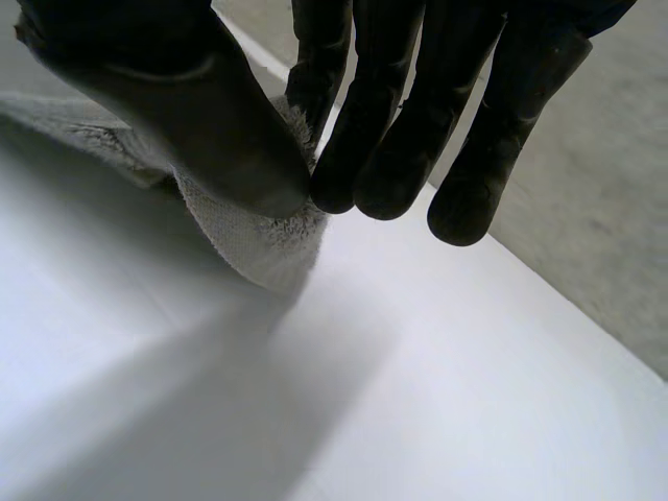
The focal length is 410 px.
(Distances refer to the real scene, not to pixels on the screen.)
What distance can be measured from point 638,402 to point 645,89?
1.252 ft

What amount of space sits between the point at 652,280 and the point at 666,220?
3.28 inches

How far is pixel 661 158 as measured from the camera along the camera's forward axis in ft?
1.714

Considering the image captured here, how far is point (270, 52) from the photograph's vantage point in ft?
2.501

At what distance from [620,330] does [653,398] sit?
11.7 cm

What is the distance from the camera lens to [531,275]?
589 mm

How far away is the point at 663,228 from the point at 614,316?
0.459 ft

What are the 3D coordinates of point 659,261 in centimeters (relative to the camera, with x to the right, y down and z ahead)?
(44.3, 1.9, 54.9)

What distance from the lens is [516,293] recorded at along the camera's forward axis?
51.0 cm

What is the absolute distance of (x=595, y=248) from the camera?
0.583 meters

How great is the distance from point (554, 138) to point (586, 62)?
101 mm

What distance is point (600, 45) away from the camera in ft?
1.724

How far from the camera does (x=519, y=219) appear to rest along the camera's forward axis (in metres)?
0.623

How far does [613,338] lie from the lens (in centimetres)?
57.3

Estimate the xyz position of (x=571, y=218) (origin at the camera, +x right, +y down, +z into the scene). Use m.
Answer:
(0.347, -0.041, 0.588)

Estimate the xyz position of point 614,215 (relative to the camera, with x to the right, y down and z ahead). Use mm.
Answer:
(391, -43, 562)

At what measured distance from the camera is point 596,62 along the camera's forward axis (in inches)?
20.89

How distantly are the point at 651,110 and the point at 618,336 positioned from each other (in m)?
0.315
